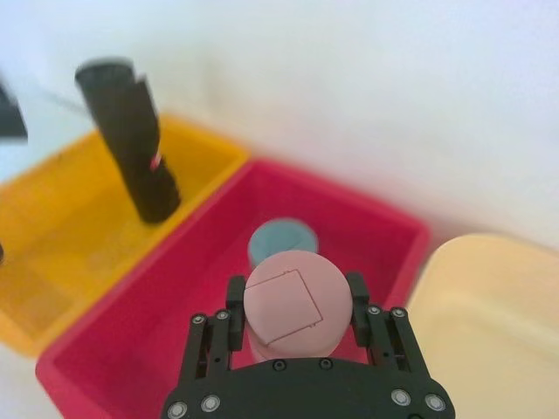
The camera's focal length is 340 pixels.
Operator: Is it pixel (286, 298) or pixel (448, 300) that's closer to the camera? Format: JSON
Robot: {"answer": "pixel (286, 298)"}
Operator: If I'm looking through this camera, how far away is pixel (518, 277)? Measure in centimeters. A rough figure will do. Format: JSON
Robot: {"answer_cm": 27}
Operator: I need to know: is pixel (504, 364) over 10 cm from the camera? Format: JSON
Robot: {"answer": true}
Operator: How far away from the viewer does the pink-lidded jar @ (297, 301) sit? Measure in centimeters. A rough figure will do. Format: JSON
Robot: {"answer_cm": 15}
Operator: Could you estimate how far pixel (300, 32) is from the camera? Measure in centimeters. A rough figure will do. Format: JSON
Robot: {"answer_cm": 28}
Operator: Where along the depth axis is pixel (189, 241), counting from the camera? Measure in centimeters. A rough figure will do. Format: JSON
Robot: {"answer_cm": 29}
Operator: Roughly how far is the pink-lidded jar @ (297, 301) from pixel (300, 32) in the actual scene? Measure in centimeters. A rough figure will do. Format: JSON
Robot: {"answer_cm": 23}
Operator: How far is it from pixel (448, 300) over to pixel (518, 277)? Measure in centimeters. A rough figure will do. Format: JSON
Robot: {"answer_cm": 6}
